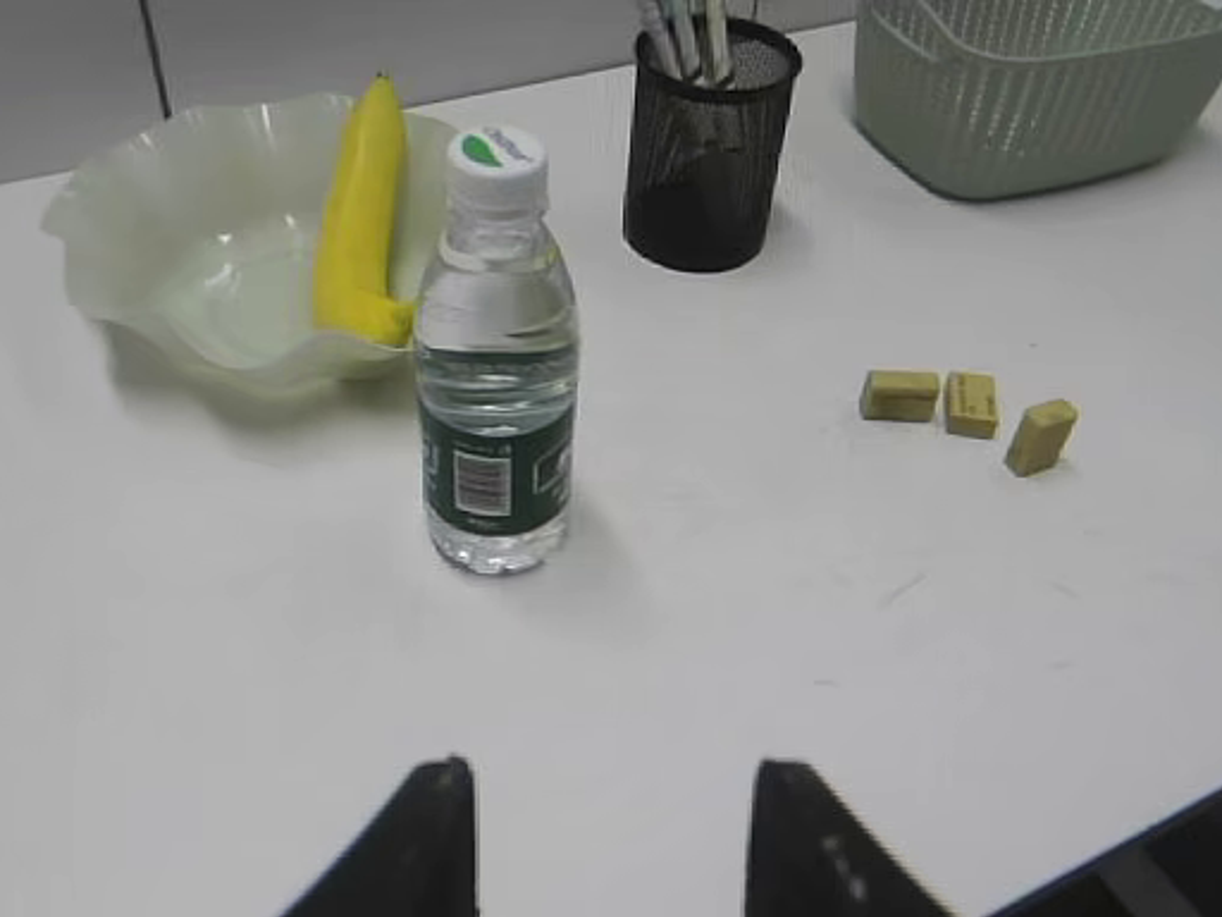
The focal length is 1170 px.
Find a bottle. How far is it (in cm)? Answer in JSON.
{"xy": [500, 385], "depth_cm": 39.7}
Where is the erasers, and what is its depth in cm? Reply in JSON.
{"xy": [970, 414], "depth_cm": 53.2}
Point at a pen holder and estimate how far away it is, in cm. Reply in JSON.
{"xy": [710, 149], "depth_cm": 57.0}
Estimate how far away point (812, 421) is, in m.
0.54
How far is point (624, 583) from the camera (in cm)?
46.9
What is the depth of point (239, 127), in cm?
60.6
